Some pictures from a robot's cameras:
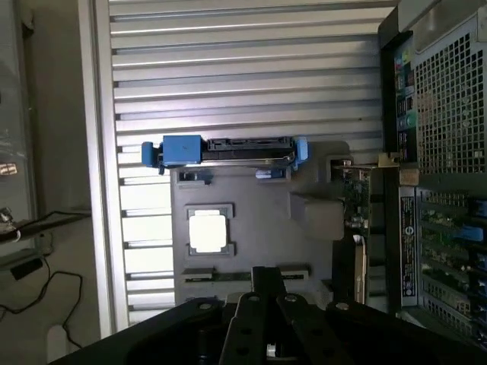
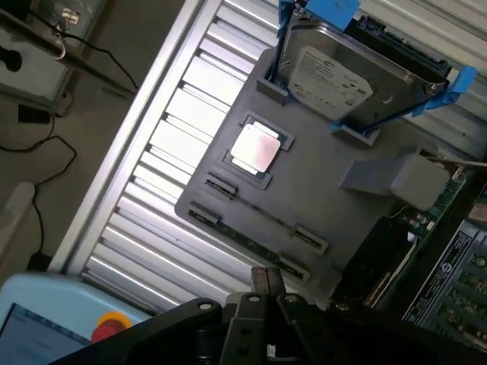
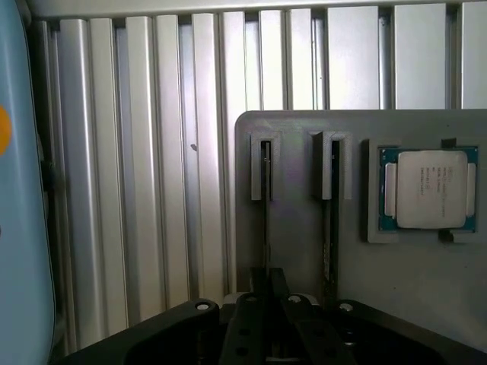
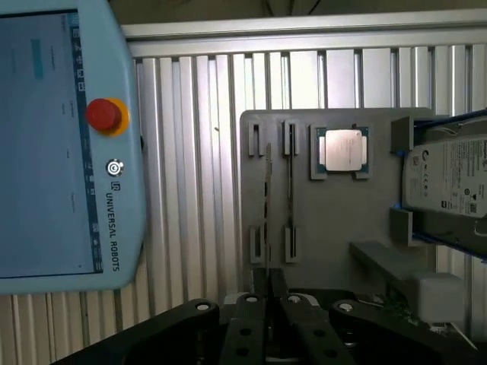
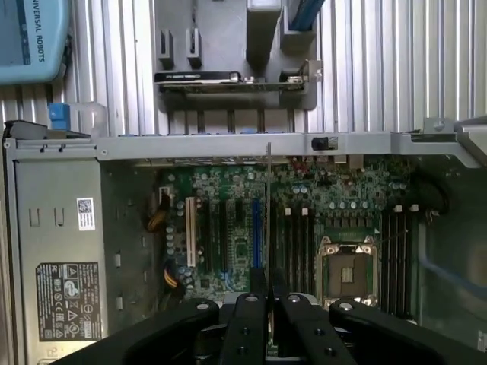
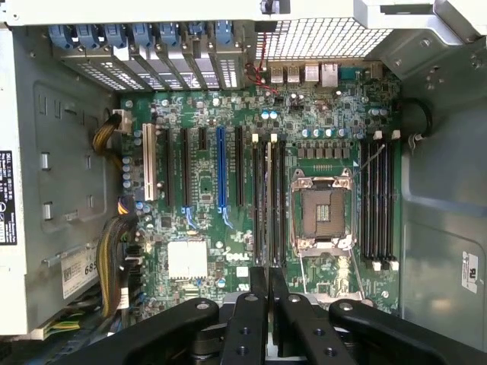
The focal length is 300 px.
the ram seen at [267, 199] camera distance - 34.4cm
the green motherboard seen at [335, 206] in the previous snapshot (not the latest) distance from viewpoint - 37.0cm
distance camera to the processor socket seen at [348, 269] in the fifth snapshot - 38.0cm
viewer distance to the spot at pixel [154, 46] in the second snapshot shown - 112.2cm
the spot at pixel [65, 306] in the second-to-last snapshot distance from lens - 23.6cm
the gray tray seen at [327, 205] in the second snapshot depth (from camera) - 32.5cm
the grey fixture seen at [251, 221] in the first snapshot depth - 36.3cm
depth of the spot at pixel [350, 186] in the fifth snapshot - 37.6cm
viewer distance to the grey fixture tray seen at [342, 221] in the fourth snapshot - 32.6cm
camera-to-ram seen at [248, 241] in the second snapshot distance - 32.3cm
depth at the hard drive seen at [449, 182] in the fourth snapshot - 24.6cm
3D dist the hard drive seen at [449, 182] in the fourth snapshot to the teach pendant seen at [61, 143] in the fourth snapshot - 35.8cm
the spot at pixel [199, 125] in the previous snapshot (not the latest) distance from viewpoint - 39.5cm
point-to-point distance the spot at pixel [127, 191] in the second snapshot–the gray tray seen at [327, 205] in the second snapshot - 22.4cm
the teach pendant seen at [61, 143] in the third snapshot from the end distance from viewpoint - 29.7cm
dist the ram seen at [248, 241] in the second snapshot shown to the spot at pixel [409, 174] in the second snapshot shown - 18.1cm
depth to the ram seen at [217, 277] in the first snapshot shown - 35.3cm
